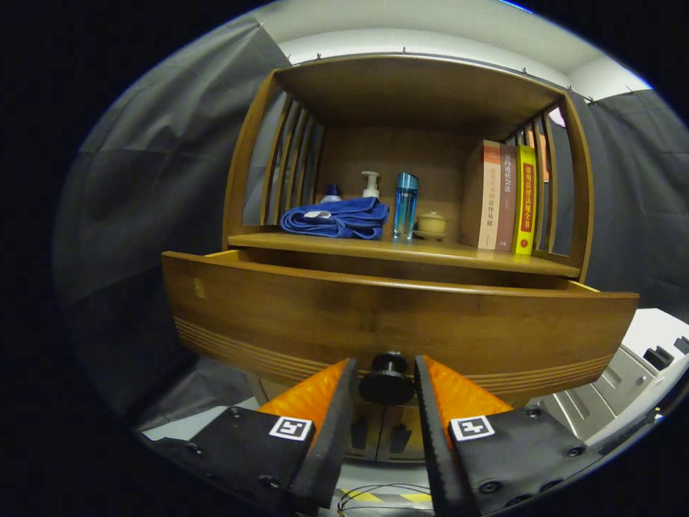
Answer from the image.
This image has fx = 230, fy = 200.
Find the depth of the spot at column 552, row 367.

roughly 11.9cm

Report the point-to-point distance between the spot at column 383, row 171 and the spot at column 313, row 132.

roughly 24.8cm

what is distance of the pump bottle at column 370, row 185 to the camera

roughly 62.1cm

